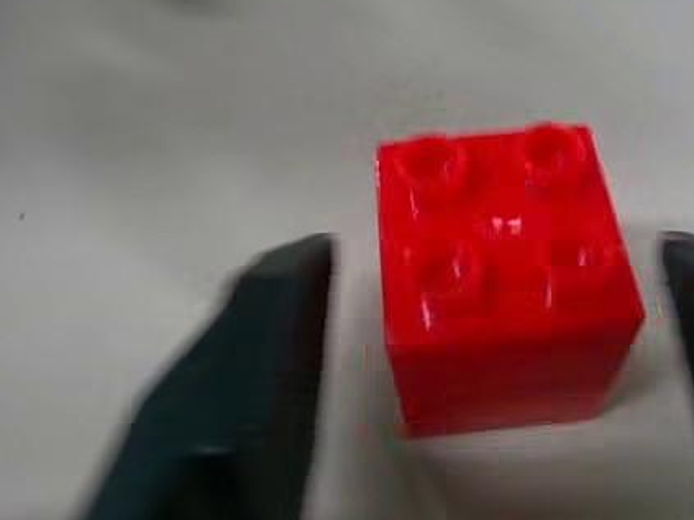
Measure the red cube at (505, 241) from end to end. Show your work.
Real size ≈ 4.3 cm
Edges: (495, 134), (523, 423)
Size in the image = √((523 − 495)² + (423 − 134)²) = 290 px
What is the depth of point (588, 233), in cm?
8.3
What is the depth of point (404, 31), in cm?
15.4
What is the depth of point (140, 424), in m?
0.064
